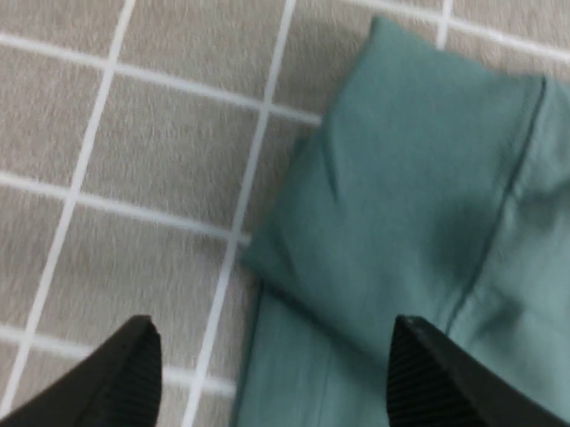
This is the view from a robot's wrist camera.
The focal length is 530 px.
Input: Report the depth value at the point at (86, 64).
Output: 161 millimeters.
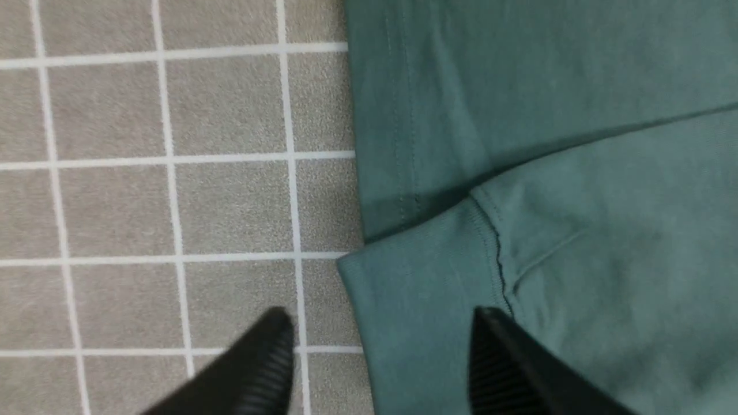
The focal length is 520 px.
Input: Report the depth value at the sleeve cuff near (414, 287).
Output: 205 millimeters.
